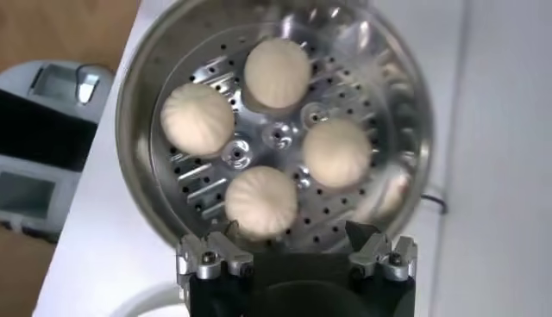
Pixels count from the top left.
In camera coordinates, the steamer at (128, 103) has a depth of 25.4 centimetres.
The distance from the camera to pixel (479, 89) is 51.9 centimetres.
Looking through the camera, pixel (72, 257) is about 41.8 centimetres away.
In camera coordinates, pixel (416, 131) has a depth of 28.3 centimetres.
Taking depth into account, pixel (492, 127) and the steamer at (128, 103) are 58.8 centimetres apart.
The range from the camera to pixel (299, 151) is 33.0 centimetres.
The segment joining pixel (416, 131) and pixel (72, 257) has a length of 49.9 centimetres.
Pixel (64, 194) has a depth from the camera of 88.5 centimetres.
